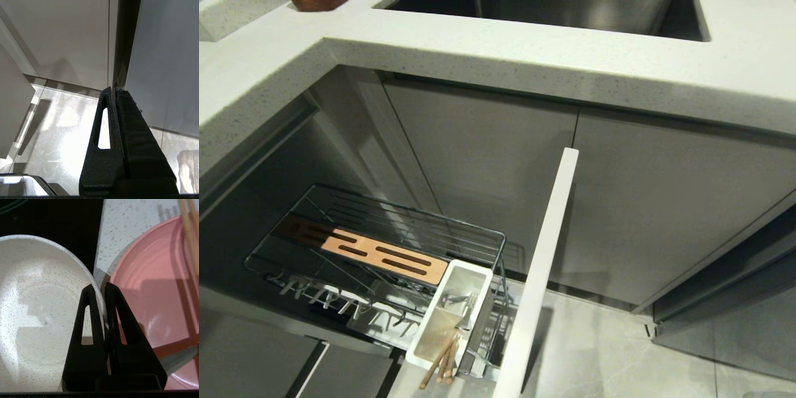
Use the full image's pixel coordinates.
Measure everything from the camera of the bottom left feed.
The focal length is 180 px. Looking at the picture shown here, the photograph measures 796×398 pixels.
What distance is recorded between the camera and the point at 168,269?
17.9 centimetres

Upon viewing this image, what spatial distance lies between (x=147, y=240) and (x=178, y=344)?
99mm

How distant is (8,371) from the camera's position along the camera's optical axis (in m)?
0.155

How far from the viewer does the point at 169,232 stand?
0.180 metres

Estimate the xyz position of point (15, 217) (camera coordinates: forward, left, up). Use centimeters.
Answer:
(20.2, 9.9, 9.5)

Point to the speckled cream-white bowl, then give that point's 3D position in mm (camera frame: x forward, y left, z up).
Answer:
(3, 315), at (170, 95, -16)

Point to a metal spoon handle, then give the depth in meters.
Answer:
(180,357), 0.161 meters

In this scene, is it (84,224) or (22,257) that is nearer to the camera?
(22,257)

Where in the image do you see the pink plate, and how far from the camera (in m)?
(155,282), 0.175 m

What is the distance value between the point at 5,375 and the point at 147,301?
0.144 metres

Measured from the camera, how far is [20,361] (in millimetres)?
162

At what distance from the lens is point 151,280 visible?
17.6 cm

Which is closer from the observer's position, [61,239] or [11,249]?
[11,249]

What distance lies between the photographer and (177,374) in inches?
6.21

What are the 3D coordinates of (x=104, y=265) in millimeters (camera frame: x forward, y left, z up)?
(192, -5, 34)

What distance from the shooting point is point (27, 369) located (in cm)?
15.9

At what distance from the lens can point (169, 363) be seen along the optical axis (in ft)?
0.520

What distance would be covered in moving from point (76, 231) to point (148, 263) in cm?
8.4

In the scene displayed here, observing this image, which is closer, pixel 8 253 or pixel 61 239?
pixel 8 253

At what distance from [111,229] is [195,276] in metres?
0.097
